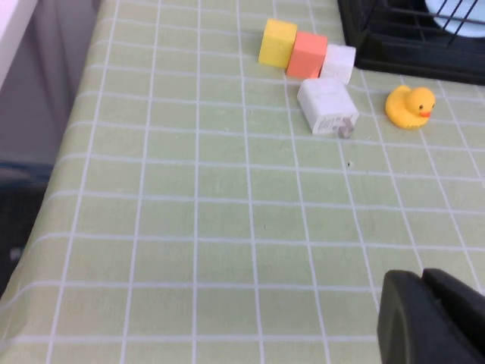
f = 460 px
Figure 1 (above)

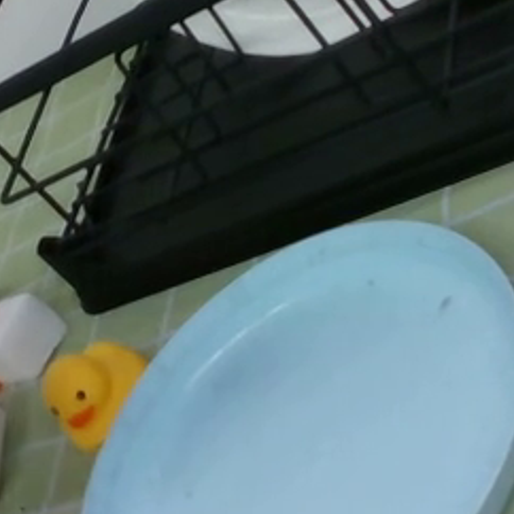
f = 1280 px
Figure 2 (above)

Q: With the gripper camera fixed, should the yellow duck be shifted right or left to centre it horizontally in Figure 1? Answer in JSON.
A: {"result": "left"}
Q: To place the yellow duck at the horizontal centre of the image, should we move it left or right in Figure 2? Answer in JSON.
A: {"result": "right"}
